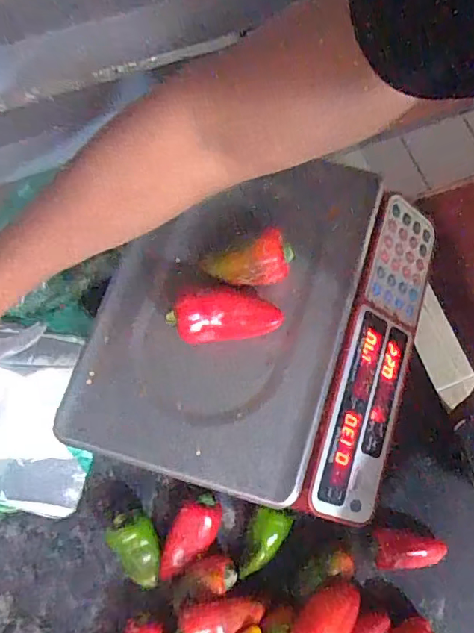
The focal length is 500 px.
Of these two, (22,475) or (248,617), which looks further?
(22,475)

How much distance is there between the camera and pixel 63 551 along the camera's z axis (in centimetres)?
53.0

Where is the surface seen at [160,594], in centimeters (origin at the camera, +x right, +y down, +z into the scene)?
(-7.0, 27.3, 48.7)

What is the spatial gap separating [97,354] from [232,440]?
0.151m

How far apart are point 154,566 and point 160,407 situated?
0.544ft

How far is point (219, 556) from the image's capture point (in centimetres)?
49.5

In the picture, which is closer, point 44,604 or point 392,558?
point 392,558

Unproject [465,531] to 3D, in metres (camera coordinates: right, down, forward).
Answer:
(0.240, 0.226, 0.482)

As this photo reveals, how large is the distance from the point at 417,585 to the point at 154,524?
0.277 m

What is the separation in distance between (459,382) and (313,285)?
38.18 inches

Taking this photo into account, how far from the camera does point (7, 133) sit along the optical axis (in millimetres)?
569

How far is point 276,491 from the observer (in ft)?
1.412

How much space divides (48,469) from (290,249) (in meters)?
0.346

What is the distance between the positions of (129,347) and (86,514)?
0.191m

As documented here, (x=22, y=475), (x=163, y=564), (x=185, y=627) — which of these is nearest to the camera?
(x=185, y=627)

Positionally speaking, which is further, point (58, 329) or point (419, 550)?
point (58, 329)

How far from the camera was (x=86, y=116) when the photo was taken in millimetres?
582

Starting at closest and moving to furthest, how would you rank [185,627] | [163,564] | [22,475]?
[185,627] < [163,564] < [22,475]

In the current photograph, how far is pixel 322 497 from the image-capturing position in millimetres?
449

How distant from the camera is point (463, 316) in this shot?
897mm

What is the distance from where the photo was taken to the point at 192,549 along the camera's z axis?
496 mm

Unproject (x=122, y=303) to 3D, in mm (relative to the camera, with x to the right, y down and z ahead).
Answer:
(-104, -9, 504)

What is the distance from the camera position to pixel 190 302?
44.6 cm
